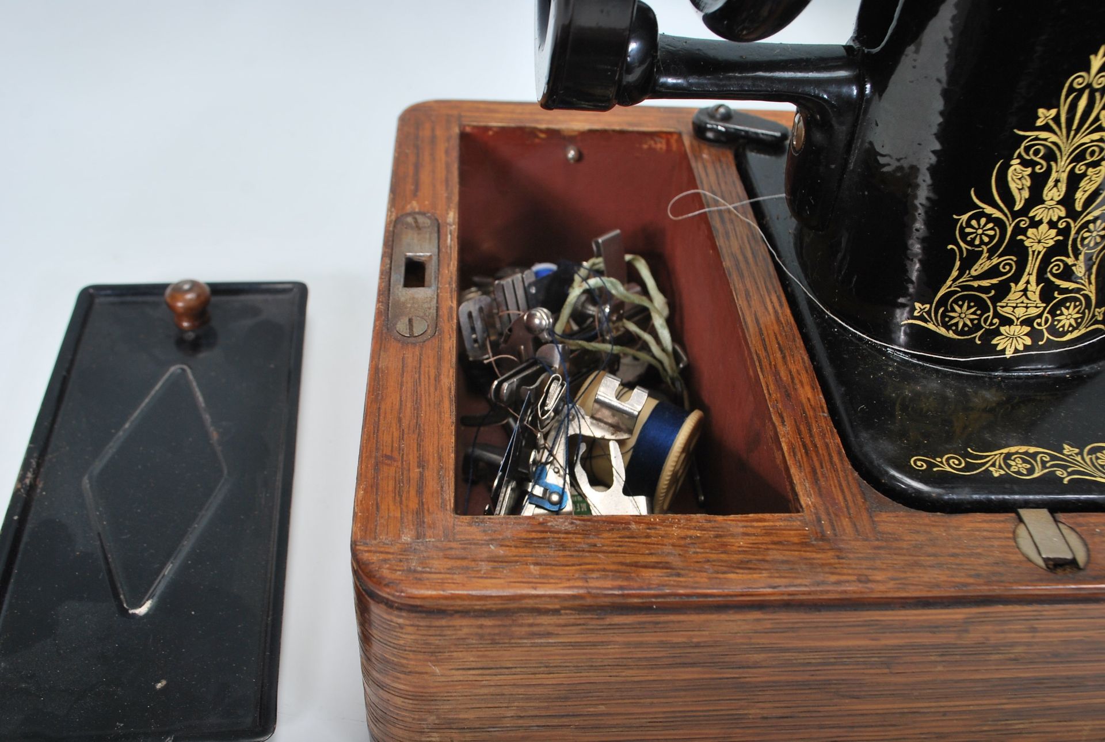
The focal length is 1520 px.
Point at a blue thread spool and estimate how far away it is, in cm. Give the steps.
Pixel: (648, 446)
Edges: (587, 378), (681, 486)
Size in the image = √((681 − 587)² + (486 − 378)²) = 143 px
True size ≈ 3.7 cm
Depth = focal length × true size / size in the image = 1520 × 3.7 / 143 = 39.3 cm
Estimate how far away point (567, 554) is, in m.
0.34
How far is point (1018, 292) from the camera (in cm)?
36.4
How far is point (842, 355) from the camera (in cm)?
37.9
